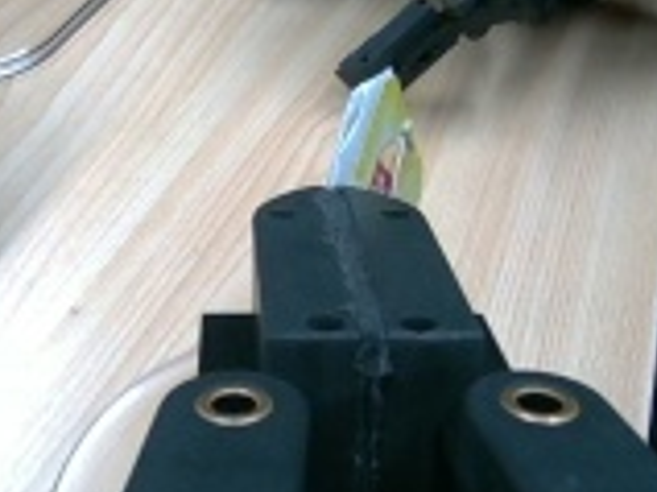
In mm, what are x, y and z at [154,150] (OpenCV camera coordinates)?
(-59, -32, 302)

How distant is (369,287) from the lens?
10.1 cm

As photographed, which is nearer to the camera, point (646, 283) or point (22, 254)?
point (22, 254)

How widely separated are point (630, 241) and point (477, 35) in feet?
0.286

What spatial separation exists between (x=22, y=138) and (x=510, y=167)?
16.9 centimetres

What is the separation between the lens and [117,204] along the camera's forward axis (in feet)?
0.924

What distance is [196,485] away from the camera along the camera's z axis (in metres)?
0.067

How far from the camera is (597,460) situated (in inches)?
2.84

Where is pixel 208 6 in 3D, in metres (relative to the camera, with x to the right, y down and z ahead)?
(-0.050, -0.097, 0.368)

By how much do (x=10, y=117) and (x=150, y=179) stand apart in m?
0.056

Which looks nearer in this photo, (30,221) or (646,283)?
(30,221)

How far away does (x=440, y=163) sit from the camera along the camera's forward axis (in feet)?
1.048

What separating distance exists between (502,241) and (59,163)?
146mm

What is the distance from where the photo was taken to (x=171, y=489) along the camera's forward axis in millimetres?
67

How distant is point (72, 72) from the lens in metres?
0.325

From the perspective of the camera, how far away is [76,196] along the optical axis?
0.281 metres

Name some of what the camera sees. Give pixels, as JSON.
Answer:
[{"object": "yellow packet", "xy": [378, 142]}]

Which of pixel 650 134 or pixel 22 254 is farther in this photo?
pixel 650 134
